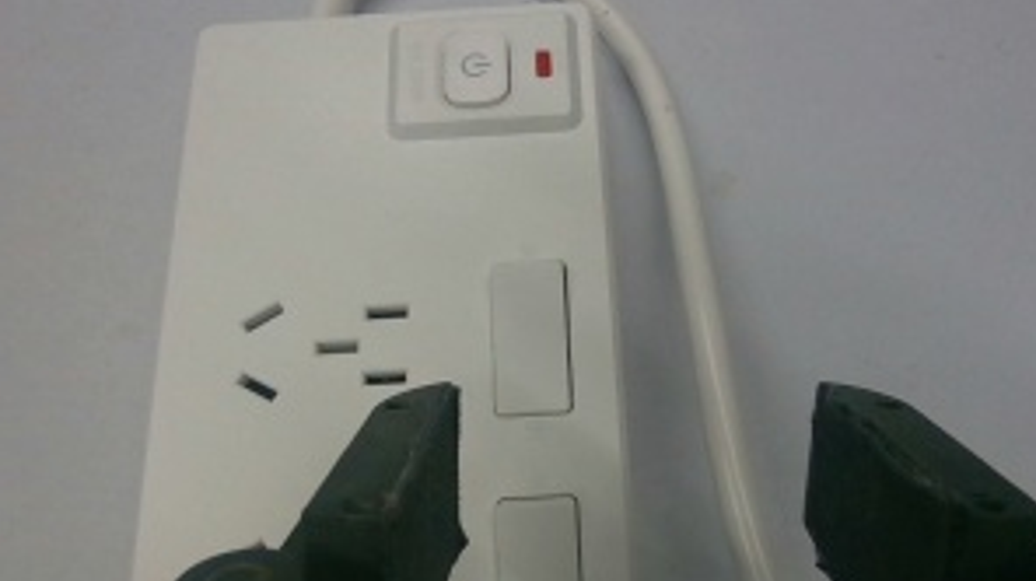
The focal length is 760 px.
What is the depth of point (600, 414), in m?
0.13
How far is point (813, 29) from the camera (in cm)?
18.5
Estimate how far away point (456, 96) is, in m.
0.15
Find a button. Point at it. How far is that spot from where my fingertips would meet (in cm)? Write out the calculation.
Where the fingertips would meet: pixel (626, 438), depth ≈ 11.2 cm
Button: pixel (477, 54), depth ≈ 15.4 cm
Forward = object depth - fingertip depth = 15.4 - 11.2 = 4.2 cm
Right of the fingertips ≈ -2.7 cm
Down from the fingertips ≈ -7.6 cm
Straight-line distance = √(forward² + right² + down²) = √(4.2² + (-2.7)² + (-7.6)²) = 9.1 cm
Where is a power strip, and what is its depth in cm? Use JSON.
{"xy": [393, 264], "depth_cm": 14.3}
